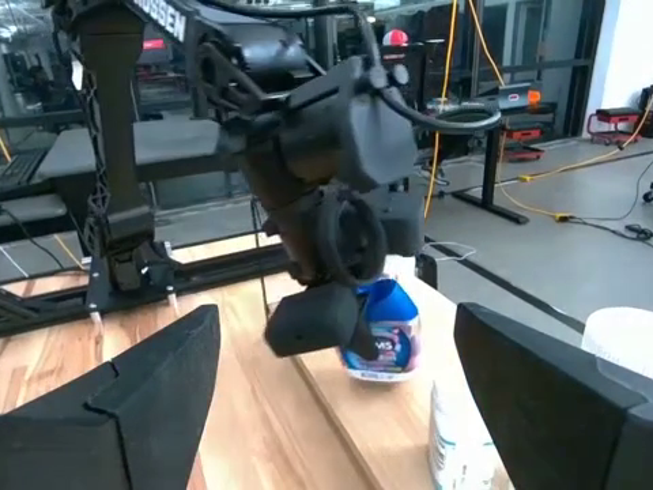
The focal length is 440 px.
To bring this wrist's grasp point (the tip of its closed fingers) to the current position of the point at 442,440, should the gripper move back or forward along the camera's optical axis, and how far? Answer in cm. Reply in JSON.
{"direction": "forward", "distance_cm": 17.5}

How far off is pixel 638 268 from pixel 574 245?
0.350 meters

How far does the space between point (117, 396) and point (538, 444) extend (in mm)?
69

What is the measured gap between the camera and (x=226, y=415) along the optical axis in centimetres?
43.3

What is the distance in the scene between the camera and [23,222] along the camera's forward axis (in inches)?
33.51

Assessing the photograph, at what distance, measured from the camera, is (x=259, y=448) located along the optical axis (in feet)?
1.297

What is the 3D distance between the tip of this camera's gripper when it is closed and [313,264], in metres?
0.223

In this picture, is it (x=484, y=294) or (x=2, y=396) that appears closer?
(x=2, y=396)

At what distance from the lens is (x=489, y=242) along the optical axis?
9.002ft

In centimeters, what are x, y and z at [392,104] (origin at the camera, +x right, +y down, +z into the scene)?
(4.0, -8.7, 27.4)

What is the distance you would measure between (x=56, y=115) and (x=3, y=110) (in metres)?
0.334

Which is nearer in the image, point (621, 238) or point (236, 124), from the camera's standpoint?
point (236, 124)

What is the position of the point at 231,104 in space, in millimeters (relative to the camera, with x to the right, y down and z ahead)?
(-70, -104, 321)

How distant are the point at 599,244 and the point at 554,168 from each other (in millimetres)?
1605

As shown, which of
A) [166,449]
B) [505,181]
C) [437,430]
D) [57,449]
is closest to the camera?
[57,449]

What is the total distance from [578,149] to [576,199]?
1.587 meters

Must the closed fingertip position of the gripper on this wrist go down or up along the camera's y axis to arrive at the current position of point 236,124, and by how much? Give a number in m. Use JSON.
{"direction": "up", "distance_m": 0.106}

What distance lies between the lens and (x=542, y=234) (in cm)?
280.9

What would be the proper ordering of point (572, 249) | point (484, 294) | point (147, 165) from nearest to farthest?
point (147, 165), point (484, 294), point (572, 249)

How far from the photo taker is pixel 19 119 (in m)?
2.994

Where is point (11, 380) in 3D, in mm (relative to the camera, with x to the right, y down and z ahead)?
(-369, 158, 491)

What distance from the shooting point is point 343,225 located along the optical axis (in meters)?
0.325

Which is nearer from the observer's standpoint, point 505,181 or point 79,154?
point 79,154

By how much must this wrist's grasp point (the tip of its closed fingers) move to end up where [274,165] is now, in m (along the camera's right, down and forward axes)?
(-0.042, -0.075, 0.201)

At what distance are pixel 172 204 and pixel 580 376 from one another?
370.9 cm

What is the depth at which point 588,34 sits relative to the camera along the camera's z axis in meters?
4.448

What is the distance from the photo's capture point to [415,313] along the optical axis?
359 mm
